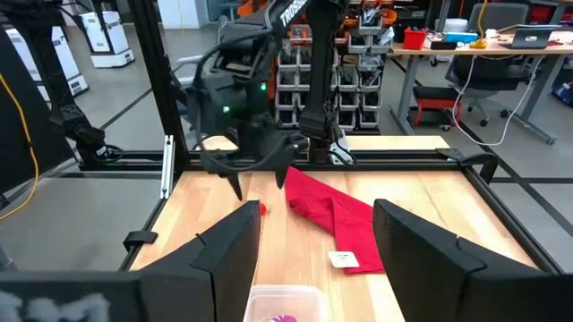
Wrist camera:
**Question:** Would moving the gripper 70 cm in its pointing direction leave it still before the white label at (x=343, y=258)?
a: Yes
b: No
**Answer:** b

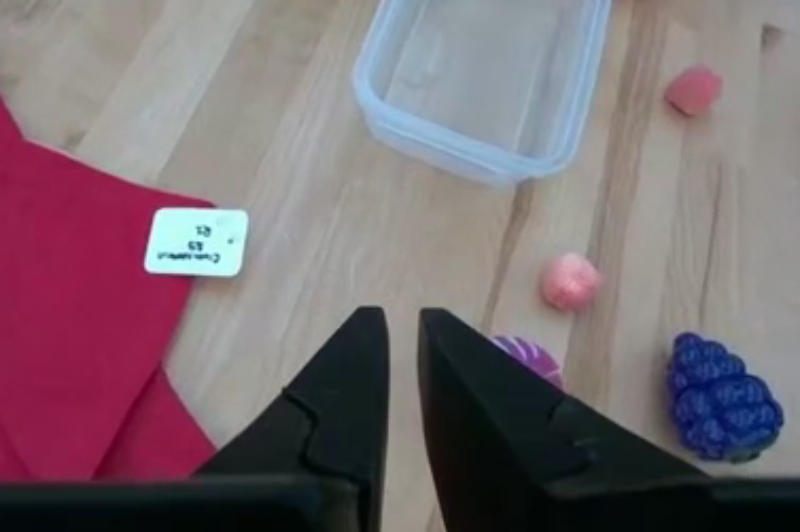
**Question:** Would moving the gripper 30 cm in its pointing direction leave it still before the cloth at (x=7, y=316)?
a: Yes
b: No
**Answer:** b

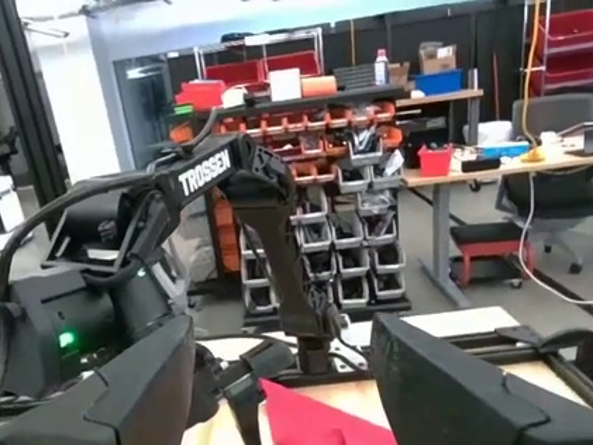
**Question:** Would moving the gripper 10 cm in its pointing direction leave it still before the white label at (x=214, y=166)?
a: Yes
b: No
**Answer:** a

